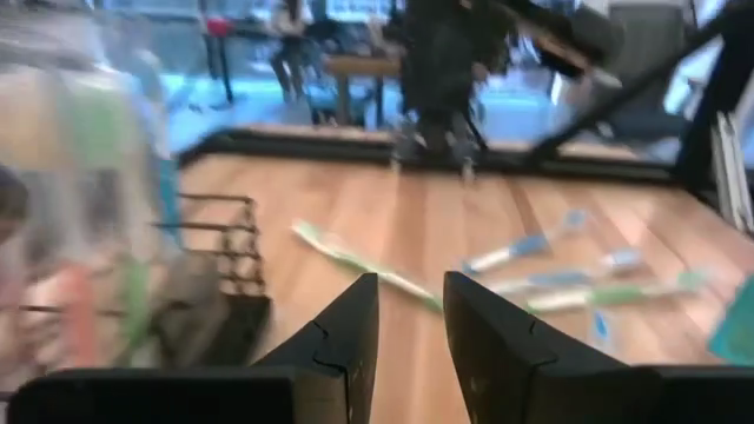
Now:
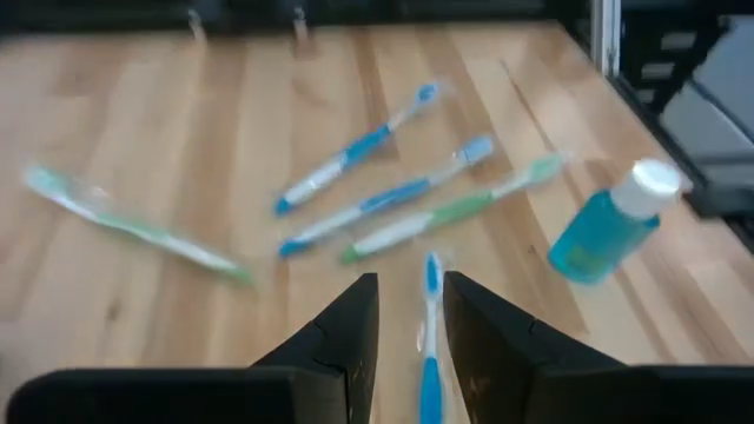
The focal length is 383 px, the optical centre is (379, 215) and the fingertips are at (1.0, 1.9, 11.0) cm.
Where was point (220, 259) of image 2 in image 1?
[422, 291]
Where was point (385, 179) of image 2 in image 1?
[545, 269]
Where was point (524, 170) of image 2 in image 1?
[670, 280]
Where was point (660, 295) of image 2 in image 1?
out of view
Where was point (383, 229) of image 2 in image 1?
[550, 298]
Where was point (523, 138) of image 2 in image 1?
[664, 259]
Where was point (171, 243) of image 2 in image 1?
[387, 275]
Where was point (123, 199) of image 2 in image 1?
[353, 247]
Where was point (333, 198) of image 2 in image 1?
[505, 273]
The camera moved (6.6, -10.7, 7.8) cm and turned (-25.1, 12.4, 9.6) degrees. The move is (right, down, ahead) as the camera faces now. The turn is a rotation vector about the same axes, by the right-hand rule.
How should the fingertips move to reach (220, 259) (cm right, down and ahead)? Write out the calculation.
In image 1: (422, 291)
Lens distortion: small
With the camera's turn undone = (422, 291) rotated by (25.1, -12.4, -9.6) degrees = (336, 119)
Shift in y = 119 - 259 = -140 px
Pixels from centre = 119 - 215 = -96 px
Depth = (focal length · move down - pixels from centre · move ahead) / shift = (383 · (-10.7) - (-96) · 7.8) / (-140) = (-4098.1 - (-748.8)) / (-140) = -3349.3 / (-140) = 23.9 cm
Right of the camera = (x - centre x) · depth / focal length = (220 - 379) · 23.9 / 383 = -9.9 cm
Down from the camera = (y - centre y) · depth / focal length = (259 - 215) · 23.9 / 383 = 2.7 cm
From the fingertips = (right, down, depth) - fingertips = (-9.9, 2.7, 23.9) - (1.0, 1.9, 11.0) = (-10.9, 0.8, 12.9) cm
Between the fingers? no
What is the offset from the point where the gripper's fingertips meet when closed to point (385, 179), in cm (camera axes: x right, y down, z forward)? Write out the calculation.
In image 1: (545, 269)
Lens distortion: small
With the camera's turn undone = (545, 269) rotated by (25.1, -12.4, -9.6) degrees = (451, 78)
Shift in y = 78 - 179 = -101 px
Pixels from centre = 78 - 215 = -137 px
Depth = (focal length · move down - pixels from centre · move ahead) / shift = (383 · (-10.7) - (-137) · 7.8) / (-101) = (-4098.1 - (-1068.6)) / (-101) = -3029.5 / (-101) = 30.0 cm
Right of the camera = (x - centre x) · depth / focal length = (385 - 379) · 30.0 / 383 = 0.5 cm
Down from the camera = (y - centre y) · depth / focal length = (179 - 215) · 30.0 / 383 = -2.8 cm
From the fingertips = (right, down, depth) - fingertips = (0.5, -2.8, 30.0) - (1.0, 1.9, 11.0) = (-0.5, -4.7, 19.0) cm
Between the fingers? no
